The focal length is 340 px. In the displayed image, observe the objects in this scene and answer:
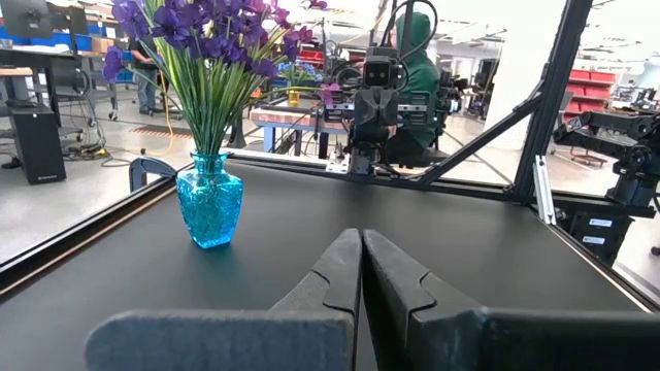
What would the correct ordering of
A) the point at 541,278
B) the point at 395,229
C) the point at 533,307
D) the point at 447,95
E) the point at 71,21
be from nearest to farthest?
the point at 533,307, the point at 541,278, the point at 395,229, the point at 447,95, the point at 71,21

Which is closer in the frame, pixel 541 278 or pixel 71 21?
pixel 541 278

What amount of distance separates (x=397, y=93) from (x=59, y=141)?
3307mm

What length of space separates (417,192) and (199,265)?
47.7 centimetres

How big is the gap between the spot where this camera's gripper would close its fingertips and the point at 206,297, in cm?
29.7

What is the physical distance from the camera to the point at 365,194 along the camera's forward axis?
68.6 centimetres

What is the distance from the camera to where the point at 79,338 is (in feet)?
0.95

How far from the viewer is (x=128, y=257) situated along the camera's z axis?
16.19 inches

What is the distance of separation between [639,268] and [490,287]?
9.123 feet

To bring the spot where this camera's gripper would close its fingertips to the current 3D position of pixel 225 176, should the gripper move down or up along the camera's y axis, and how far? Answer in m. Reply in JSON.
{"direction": "up", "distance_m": 0.035}

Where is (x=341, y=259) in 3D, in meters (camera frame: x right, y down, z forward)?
(0.002, 0.017, 0.081)

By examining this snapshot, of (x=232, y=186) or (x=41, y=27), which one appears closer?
(x=232, y=186)

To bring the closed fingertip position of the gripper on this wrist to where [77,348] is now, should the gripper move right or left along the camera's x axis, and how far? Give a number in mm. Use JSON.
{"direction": "left", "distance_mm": 224}

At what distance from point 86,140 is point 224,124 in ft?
14.04

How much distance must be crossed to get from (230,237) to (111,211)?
0.19 m

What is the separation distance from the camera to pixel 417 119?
23.00 inches

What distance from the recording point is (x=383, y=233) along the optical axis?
0.53 meters

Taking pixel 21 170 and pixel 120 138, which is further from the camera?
pixel 120 138

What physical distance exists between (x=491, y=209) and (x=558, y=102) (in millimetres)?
257

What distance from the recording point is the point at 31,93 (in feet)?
10.67

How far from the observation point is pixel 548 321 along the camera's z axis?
0.120 ft

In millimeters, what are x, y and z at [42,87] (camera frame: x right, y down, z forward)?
(-2915, -1023, 3329)

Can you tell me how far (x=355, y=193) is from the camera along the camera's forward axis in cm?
68.7

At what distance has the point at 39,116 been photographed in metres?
2.67

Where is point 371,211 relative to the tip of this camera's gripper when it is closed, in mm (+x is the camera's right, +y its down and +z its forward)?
(61, 23, 496)

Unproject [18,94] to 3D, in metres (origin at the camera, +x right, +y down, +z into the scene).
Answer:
(-2.815, -0.845, 2.966)

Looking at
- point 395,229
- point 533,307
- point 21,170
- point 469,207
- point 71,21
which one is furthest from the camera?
point 71,21
